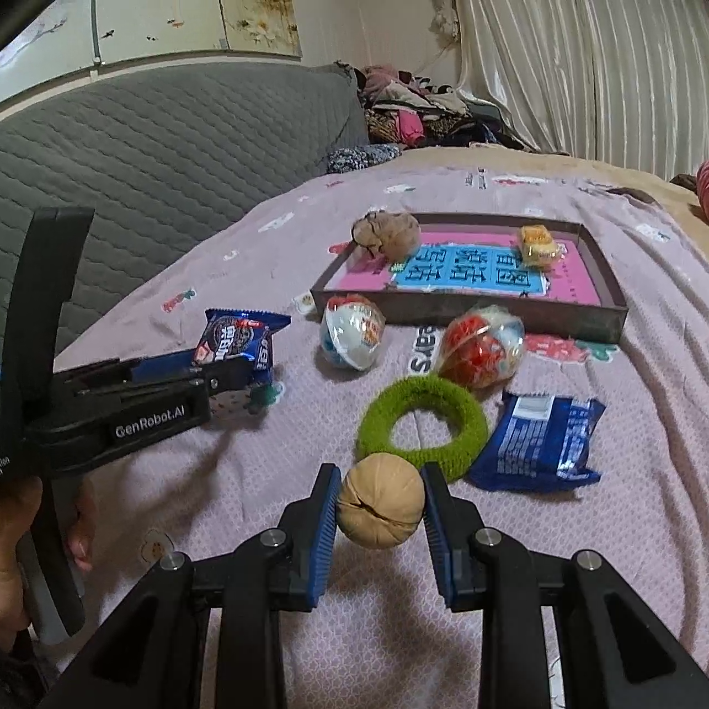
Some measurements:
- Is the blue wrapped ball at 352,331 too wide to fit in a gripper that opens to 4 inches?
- no
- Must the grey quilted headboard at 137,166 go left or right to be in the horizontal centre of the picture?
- right
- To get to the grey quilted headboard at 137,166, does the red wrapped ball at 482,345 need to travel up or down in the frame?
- up
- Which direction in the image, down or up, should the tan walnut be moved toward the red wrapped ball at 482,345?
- up
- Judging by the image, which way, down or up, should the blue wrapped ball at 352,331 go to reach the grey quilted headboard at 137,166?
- up
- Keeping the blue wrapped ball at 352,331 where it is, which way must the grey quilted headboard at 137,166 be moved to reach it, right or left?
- right
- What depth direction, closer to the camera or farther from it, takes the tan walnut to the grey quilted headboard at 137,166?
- farther
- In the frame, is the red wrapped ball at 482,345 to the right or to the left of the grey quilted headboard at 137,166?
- right
